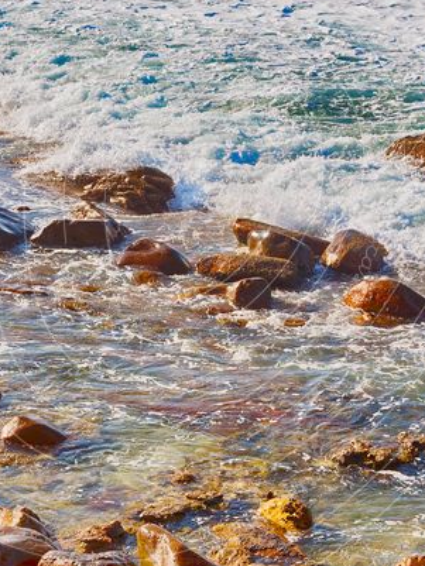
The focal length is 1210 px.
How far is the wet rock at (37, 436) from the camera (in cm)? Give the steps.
Opposite edges: (2, 430), (67, 438)
Actual span ≈ 34.1 cm
Apparent span = √((67 − 2)² + (438 − 430)²) = 65 px
Distance = focal length × actual span / apparent span = 1210 × 34.1 / 65 = 634.8 cm
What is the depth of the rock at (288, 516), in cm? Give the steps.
Opposite edges: (257, 515), (312, 515)
Actual span ≈ 25.5 cm
Apparent span = 312 − 257 = 55 px
Distance = focal length × actual span / apparent span = 1210 × 25.5 / 55 = 561.0 cm
